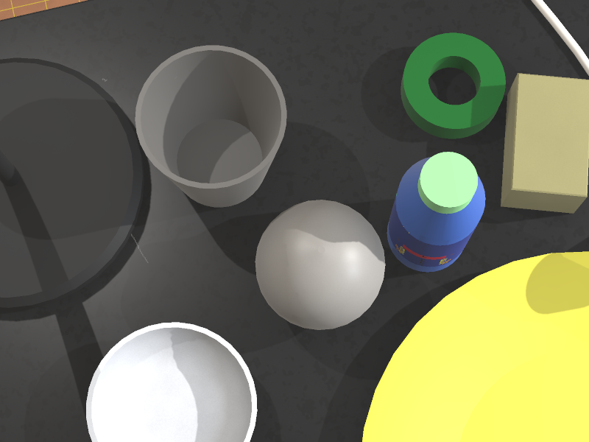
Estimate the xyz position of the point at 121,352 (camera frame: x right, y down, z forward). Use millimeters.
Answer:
(-100, 76, 721)

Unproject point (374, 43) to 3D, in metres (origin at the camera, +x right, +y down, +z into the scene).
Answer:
(0.051, -0.112, 0.793)

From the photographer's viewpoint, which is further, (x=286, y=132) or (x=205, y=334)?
(x=286, y=132)

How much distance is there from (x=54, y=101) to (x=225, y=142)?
0.107 meters

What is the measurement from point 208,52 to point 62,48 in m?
0.133

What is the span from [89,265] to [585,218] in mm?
301

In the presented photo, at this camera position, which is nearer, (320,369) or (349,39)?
(320,369)

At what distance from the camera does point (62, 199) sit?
74.8cm

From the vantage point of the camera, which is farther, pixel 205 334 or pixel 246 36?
pixel 246 36

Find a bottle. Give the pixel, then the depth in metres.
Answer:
(435, 211), 0.661 metres

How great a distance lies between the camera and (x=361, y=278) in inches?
27.13

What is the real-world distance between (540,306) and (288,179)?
0.169m

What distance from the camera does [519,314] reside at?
0.737 meters

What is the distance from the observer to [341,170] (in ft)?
2.531

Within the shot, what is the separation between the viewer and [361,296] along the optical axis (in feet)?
2.276

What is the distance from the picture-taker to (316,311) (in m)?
0.691

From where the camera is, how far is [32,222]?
0.745m

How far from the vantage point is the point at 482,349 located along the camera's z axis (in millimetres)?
733
